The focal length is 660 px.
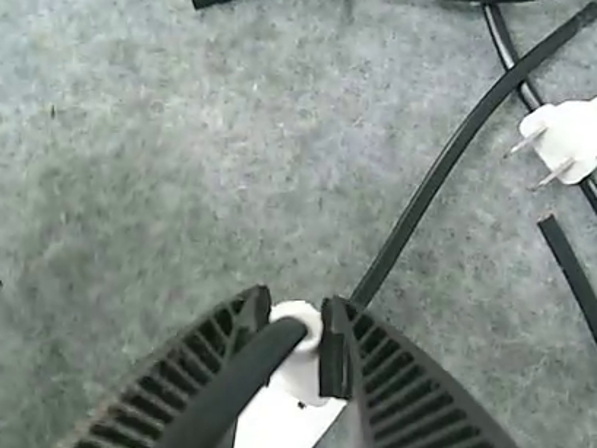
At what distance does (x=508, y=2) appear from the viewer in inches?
8.69

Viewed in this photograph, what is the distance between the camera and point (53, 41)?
0.24 meters

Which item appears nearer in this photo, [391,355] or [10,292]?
[391,355]

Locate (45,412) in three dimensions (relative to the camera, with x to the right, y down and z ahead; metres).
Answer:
(-0.074, 0.055, 0.200)

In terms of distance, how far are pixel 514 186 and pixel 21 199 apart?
0.17 metres

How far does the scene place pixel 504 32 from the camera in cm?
22.3

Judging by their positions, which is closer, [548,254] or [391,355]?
[391,355]

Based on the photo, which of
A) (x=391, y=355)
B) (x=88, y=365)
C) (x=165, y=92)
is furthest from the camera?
(x=165, y=92)

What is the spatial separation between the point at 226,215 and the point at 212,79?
53 millimetres

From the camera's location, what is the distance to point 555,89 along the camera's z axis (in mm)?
223

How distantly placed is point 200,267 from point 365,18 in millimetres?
109

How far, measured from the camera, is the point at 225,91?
0.775 ft

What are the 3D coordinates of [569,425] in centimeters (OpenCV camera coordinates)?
(8.0, 5.9, 19.4)

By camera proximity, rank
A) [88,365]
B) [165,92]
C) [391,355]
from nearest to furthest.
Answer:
[391,355]
[88,365]
[165,92]

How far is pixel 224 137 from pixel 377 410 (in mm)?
148

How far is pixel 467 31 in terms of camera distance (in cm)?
23.7

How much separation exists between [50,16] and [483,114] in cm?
16.1

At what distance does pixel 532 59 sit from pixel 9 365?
19.3cm

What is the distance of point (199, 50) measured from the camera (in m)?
0.24

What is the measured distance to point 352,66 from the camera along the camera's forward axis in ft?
0.78

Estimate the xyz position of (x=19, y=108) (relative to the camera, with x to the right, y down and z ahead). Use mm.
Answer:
(-97, -40, 234)

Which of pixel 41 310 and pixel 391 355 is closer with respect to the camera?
pixel 391 355

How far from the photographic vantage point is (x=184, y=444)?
0.292 feet
